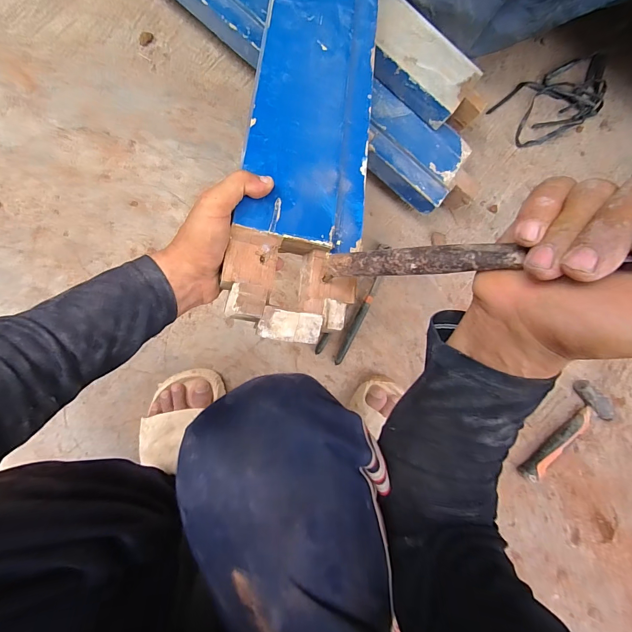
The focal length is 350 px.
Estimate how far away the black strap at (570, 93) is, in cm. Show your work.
Opposite edges: (485, 114), (606, 60)
Real size parallel to the image plane ≈ 24.8 cm
Size in the image = √((606 − 485)² + (114 − 60)²) = 133 px
Distance = focal length × real size ÷ size in the image = 350 × 24.8 ÷ 133 = 65.3 cm
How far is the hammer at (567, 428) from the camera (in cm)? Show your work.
Opposite edges: (594, 387), (531, 481)
Real size parallel to the image plane ≈ 20.8 cm
Size in the image = √((594 − 531)² + (481 − 387)²) = 113 px
Distance = focal length × real size ÷ size in the image = 350 × 20.8 ÷ 113 = 64.4 cm
